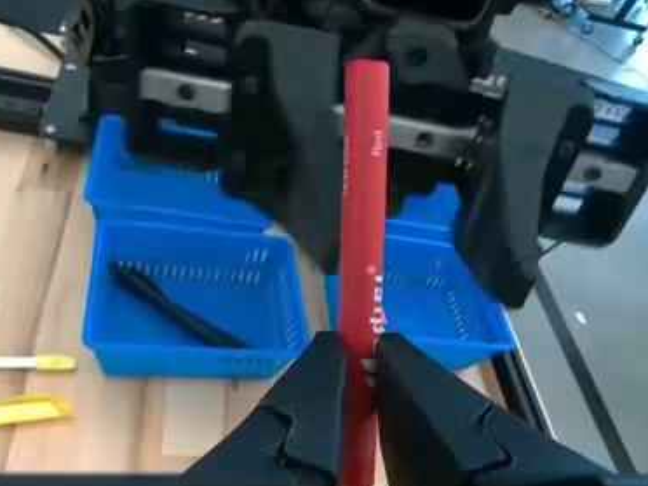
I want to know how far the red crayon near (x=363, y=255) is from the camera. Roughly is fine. about 10 centimetres
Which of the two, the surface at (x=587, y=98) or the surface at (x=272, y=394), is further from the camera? the surface at (x=587, y=98)
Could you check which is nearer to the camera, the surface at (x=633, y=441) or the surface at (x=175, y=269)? the surface at (x=175, y=269)
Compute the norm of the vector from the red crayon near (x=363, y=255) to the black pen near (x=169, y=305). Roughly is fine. about 36 centimetres
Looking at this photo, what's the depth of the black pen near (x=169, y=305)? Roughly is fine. about 43 centimetres
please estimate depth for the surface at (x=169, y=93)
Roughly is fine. about 18 centimetres
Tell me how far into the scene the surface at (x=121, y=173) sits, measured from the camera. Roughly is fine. about 50 centimetres
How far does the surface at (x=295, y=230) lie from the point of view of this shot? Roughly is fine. about 15 centimetres
